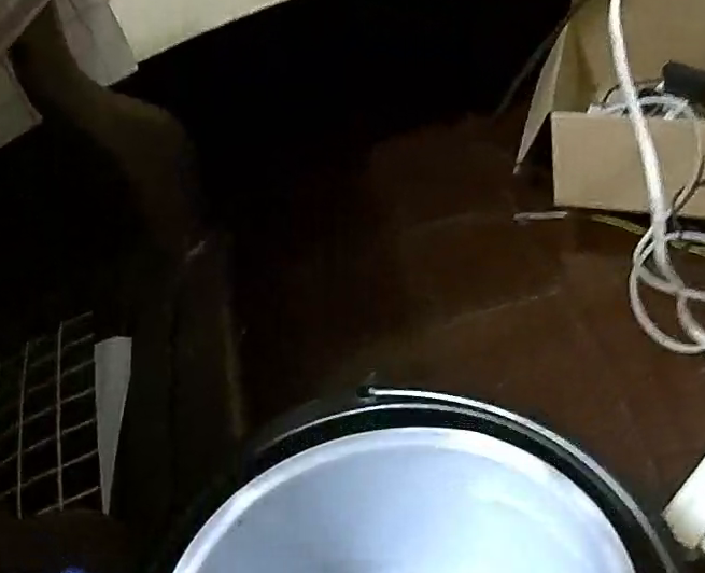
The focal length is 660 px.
In the actual world, the spot at (648, 120) is how far from the spot at (151, 400)? [millimeters] Answer in a sentence.
The 3D distance between the spot at (648, 120) and the spot at (151, 400) comes to 519mm.
Need depth of the spot at (221, 433) from the camera. [millimeters] Answer in a sentence.
The z-distance from the camera to the spot at (221, 433) is 492mm.
Determine the distance from the spot at (247, 476) to the spot at (141, 497). [millimeters] Answer in a sentence.
The spot at (141, 497) lies at a distance from the spot at (247, 476) of about 242mm.
In this picture, how far from the camera is the spot at (648, 366)? [millimeters] Answer in a sentence.
The z-distance from the camera to the spot at (648, 366) is 529mm.
What's the distance to the spot at (141, 497) from the camera position? [millimeters] Tell me briefly.
The scene depth at the spot at (141, 497) is 475mm.
Quick one: the spot at (549, 562) nearer the lens than the spot at (247, 476)? True or false?
true
From where this photo was taken, how far away is the spot at (151, 400)? [millimeters] Tell me briefly.
The spot at (151, 400) lies at roughly 542mm from the camera.
I want to know how far the spot at (648, 120) is from the camera. [millimeters] Answer in a sentence.
The estimated depth of the spot at (648, 120) from the camera is 575mm.
